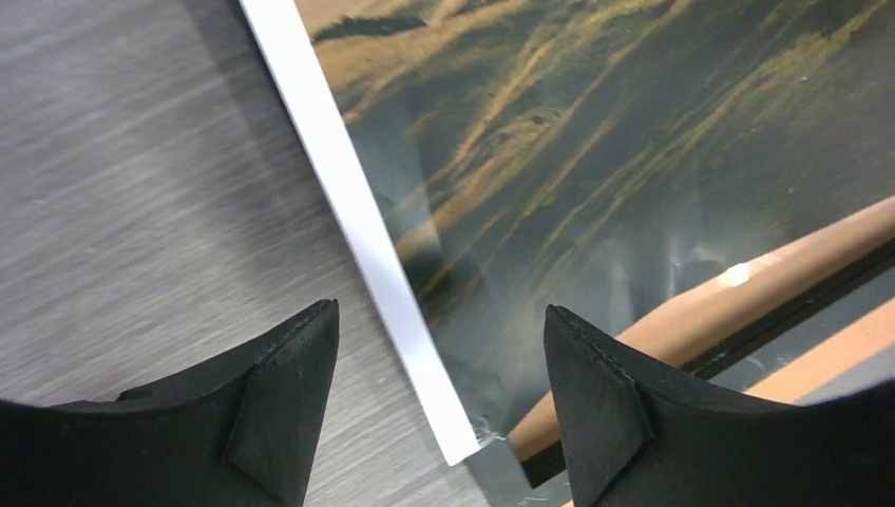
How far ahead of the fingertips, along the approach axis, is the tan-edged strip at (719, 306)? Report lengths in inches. 2.0in from the fingertips.
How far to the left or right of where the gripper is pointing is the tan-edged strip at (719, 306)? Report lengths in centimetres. My estimate is 14.6cm right.
